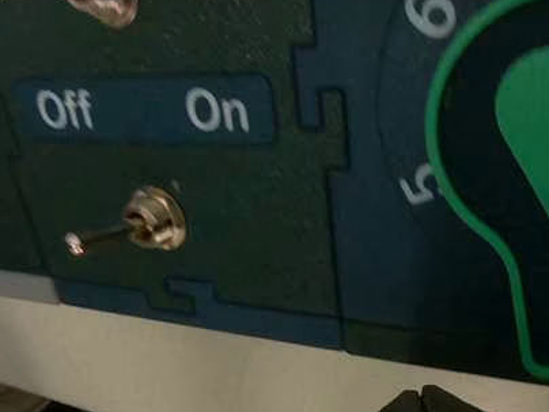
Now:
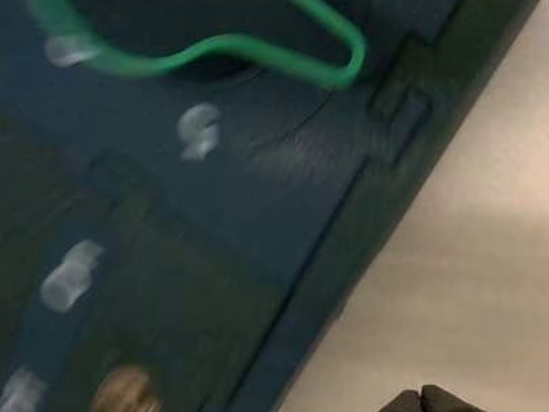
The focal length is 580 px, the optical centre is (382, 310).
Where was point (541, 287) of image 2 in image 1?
out of view
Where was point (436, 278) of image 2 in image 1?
out of view
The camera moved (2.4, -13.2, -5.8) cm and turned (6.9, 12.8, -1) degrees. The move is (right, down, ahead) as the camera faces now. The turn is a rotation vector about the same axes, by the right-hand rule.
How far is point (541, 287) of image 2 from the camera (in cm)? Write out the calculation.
In image 1: out of view, so can't triangulate
Depth ~ 20.9 cm
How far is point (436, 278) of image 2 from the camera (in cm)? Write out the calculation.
In image 1: out of view, so can't triangulate
Depth ~ 21.5 cm
